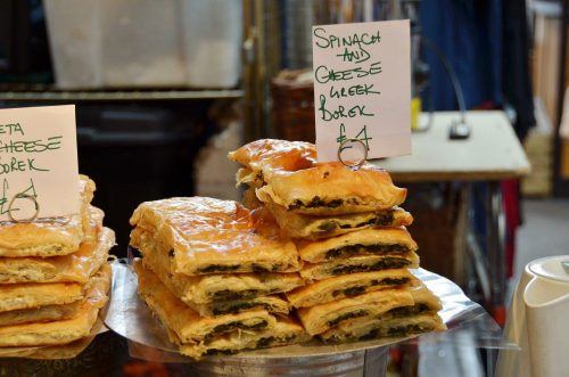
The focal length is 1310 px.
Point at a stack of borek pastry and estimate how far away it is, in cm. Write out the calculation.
Pixel: (340, 243)
Edge pixels: (267, 140), (409, 334)
Size in pixels = √((409 - 267)² + (334 - 140)²) = 240 px
Actual size ≈ 20.5 cm
Distance from the camera = focal length · actual size / size in pixels = 1310 · 20.5 / 240 = 111.9 cm
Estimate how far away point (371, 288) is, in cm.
112.2
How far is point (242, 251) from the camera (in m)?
1.10
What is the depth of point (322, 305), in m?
1.11
